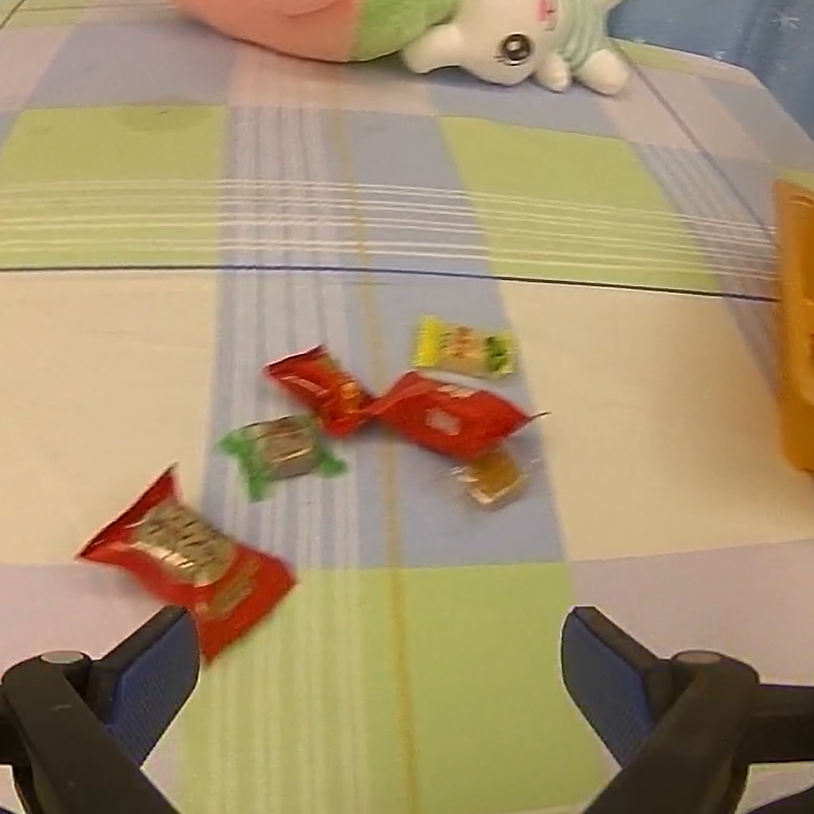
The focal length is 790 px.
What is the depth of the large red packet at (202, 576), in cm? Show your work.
Real size ≈ 6.2 cm
Endpoints: (124, 512), (259, 623)
Size in pixels = √((259 - 124)² + (623 - 512)²) = 175 px
Distance = focal length · real size / size in pixels = 790 · 6.2 / 175 = 28.0 cm
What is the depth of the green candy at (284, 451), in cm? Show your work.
Real size ≈ 3.8 cm
Endpoints: (237, 468), (324, 438)
Size in pixels = √((324 - 237)² + (468 - 438)²) = 92 px
Distance = focal length · real size / size in pixels = 790 · 3.8 / 92 = 32.6 cm
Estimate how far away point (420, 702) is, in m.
0.27
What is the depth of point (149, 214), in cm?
41.9
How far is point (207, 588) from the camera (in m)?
0.26
